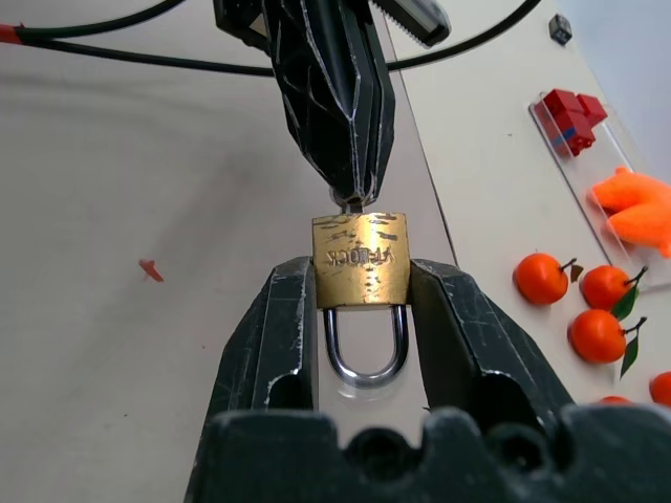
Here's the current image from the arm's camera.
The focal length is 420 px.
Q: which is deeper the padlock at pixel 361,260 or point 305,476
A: the padlock at pixel 361,260
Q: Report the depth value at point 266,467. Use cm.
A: approx. 5.2 centimetres
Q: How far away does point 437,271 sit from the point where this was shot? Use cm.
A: approx. 9.2 centimetres
